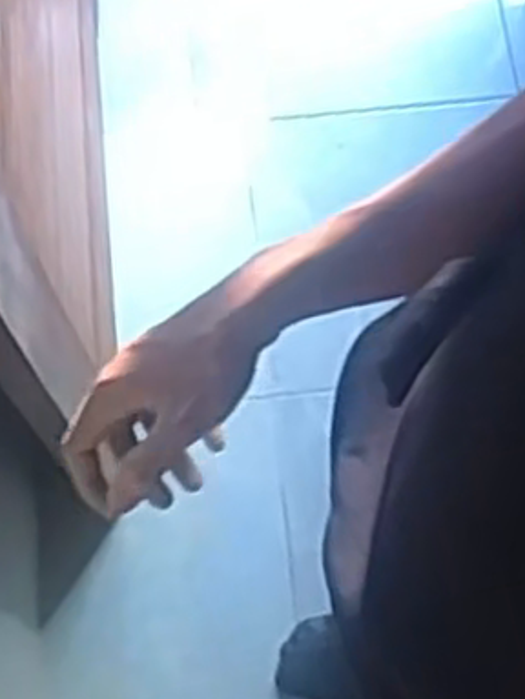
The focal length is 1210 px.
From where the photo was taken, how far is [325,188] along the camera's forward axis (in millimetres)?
1734

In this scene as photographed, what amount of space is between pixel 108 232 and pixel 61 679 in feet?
1.82

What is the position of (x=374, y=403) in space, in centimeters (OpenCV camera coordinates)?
(5.0, 2.3, 55.1)

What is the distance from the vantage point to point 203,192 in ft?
5.66

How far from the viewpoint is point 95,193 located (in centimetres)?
160.8

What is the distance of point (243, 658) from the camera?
151.6 cm

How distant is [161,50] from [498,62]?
507mm

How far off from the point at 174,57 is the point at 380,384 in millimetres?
1345

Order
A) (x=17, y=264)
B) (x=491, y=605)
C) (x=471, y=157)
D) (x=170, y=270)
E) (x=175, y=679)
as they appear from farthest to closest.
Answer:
(x=170, y=270)
(x=175, y=679)
(x=17, y=264)
(x=471, y=157)
(x=491, y=605)

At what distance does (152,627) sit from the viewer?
1.52 metres

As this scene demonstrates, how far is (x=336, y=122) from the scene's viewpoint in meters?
1.73

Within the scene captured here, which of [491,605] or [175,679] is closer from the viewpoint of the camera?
[491,605]

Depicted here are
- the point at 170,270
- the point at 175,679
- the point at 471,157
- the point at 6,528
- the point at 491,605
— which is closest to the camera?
the point at 491,605

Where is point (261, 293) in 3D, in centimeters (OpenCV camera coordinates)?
(0.0, -2.8, 59.6)

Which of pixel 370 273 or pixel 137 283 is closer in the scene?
pixel 370 273

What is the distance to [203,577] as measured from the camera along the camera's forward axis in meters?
1.53

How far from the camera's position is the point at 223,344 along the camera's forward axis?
2.022 feet

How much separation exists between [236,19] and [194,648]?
3.119 feet

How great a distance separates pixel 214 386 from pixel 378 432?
0.11m

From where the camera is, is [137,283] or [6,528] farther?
[137,283]

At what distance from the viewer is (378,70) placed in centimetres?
177.2

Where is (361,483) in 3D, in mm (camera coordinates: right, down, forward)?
(43, 57, 539)

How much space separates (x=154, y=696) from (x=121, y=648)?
0.07 meters
